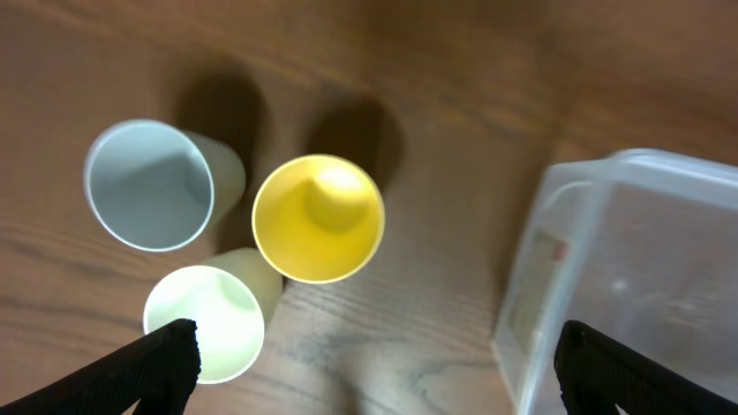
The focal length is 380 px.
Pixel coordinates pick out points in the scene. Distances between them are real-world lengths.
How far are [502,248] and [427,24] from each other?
0.599 feet

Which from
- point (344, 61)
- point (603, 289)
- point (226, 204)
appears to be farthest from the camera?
point (603, 289)

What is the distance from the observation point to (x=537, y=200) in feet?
0.97

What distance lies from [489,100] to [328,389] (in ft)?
0.90

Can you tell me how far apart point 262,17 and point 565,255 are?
26.7cm

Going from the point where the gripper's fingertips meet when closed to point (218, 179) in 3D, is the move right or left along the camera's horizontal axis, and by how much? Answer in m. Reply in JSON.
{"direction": "left", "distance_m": 0.093}

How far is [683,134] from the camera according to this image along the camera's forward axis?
28.5cm

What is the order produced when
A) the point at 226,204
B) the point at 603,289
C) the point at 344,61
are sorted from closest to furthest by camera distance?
1. the point at 226,204
2. the point at 344,61
3. the point at 603,289

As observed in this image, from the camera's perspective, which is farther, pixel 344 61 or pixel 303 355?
pixel 303 355

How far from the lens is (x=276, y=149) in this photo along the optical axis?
0.29m

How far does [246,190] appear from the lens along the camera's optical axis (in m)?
0.30

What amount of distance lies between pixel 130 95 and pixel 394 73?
207 mm

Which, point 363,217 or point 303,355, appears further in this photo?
point 303,355

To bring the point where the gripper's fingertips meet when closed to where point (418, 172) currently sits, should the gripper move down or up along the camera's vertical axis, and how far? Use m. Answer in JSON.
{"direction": "up", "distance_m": 0.063}

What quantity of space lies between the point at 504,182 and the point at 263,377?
0.26 m

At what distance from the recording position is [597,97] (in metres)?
0.28

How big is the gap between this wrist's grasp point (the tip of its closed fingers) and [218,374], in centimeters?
18.8

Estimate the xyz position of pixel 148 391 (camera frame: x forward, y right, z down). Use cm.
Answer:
(7.8, -4.7, 3.8)

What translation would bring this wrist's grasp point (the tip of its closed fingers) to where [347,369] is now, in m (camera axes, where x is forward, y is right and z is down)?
(0.228, -0.019, 0.104)

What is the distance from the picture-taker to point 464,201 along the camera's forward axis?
0.30 metres

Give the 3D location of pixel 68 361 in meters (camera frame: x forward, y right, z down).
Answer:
(0.329, -0.269, 0.135)

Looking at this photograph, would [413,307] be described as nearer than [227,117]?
No

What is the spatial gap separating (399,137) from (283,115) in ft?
0.30

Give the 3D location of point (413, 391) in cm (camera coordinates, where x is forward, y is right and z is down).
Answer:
(32.5, 3.7, 15.8)

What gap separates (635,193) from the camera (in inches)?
11.53

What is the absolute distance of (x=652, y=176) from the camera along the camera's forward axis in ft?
0.95

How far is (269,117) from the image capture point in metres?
0.29
